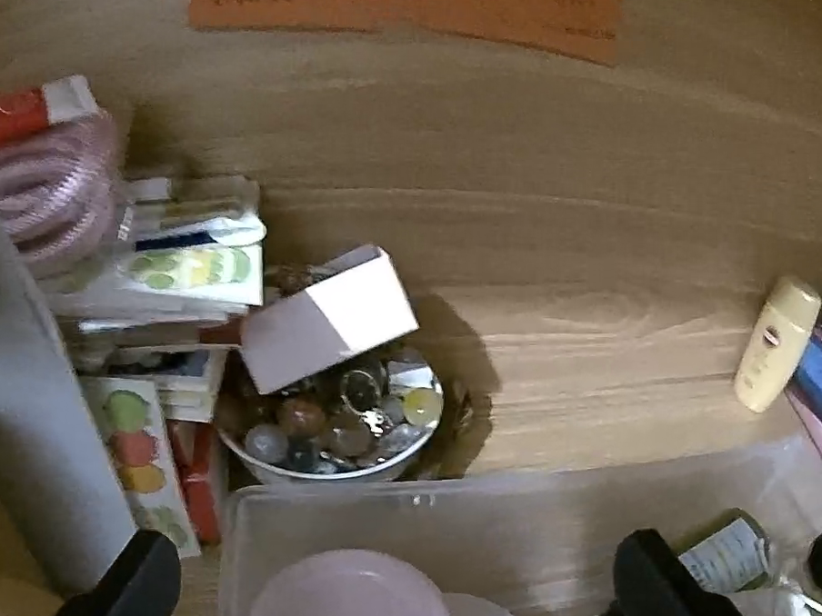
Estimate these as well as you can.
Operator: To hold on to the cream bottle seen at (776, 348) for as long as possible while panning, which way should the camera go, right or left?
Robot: right
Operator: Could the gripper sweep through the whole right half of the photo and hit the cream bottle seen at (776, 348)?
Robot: yes
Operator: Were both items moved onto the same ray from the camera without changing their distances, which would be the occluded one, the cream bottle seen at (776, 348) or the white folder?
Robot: the cream bottle
